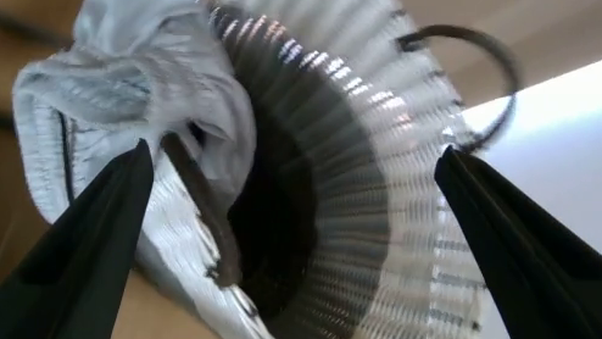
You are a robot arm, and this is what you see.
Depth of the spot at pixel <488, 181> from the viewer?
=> 130 mm
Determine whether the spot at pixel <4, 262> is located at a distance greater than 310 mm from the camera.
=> yes
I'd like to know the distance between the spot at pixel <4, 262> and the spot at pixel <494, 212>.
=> 645 mm
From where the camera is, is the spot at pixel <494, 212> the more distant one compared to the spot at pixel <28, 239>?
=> no
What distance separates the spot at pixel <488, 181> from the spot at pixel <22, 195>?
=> 646 mm
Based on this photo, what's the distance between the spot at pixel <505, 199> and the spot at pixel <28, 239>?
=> 645 mm
